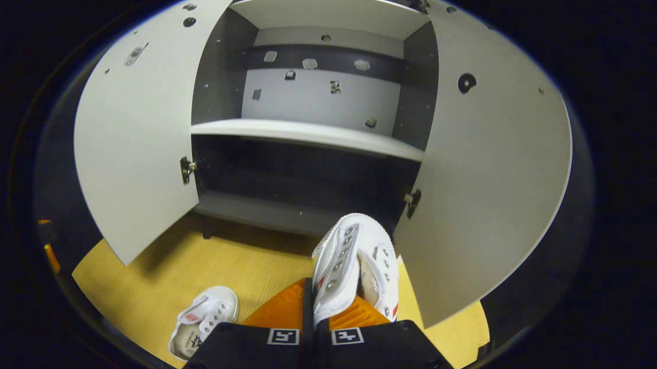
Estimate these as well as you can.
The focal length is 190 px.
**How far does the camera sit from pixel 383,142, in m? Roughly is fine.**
0.35 meters

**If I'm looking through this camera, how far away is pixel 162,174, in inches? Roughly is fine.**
9 inches

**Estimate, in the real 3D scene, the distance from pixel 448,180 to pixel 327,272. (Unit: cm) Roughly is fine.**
22 centimeters

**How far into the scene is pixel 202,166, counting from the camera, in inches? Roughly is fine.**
14 inches

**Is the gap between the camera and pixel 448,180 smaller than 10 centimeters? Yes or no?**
no

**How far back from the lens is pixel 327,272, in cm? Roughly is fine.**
11 centimeters

